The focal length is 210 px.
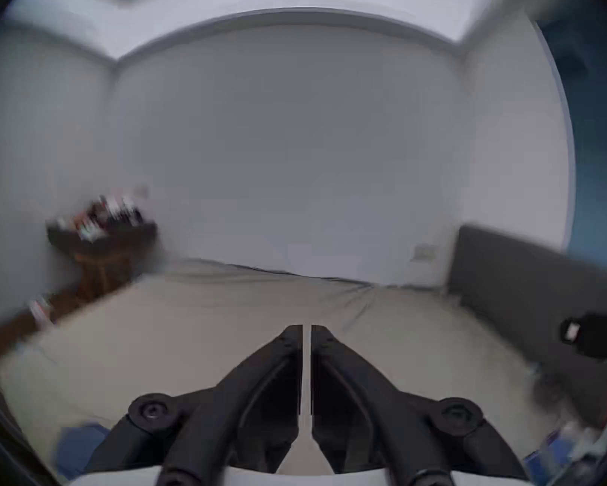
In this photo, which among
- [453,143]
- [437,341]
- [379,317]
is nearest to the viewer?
[437,341]

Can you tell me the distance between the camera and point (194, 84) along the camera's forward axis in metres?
1.151

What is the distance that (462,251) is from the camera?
1.193 m

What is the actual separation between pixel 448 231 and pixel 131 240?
220.4 cm

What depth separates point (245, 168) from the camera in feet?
4.192

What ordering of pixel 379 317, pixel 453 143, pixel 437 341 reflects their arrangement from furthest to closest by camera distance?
1. pixel 453 143
2. pixel 379 317
3. pixel 437 341

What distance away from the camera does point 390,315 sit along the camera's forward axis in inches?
38.56

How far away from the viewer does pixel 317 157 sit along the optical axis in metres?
1.238

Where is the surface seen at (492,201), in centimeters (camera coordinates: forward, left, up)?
(96.3, -117.7, 24.7)

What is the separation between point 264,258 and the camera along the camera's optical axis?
4.601ft

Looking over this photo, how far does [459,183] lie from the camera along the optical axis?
1196mm

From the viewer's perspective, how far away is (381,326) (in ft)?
2.879

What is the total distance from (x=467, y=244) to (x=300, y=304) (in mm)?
1147

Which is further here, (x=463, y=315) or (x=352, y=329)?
(x=463, y=315)

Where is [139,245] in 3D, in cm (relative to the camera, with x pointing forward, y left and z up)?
(125.3, 119.0, -3.1)

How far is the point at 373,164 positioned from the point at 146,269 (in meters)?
1.933

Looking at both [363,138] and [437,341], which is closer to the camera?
[437,341]

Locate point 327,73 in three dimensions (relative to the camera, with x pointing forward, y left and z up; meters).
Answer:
(1.100, -0.148, 1.112)

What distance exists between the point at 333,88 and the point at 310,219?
88.7cm

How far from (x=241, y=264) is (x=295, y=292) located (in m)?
0.502

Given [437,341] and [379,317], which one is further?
[379,317]

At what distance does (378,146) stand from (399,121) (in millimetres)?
242

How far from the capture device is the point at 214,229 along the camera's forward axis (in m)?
1.379
